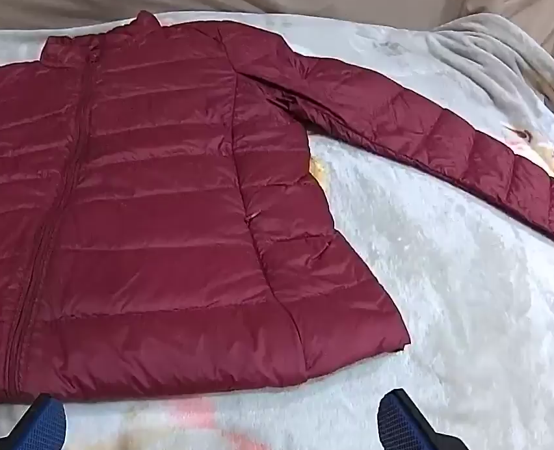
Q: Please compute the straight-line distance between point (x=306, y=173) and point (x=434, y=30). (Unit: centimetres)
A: About 68.0cm, straight-line.
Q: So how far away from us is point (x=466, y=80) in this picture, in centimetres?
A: Looks like 77.7cm.
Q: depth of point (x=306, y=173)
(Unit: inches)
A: About 20.7in from the camera.
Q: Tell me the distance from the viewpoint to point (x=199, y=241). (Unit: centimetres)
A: Somewhere near 41.3cm.
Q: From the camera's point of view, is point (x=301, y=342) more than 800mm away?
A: no
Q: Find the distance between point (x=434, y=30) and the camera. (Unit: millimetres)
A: The camera is 884mm from point (x=434, y=30).
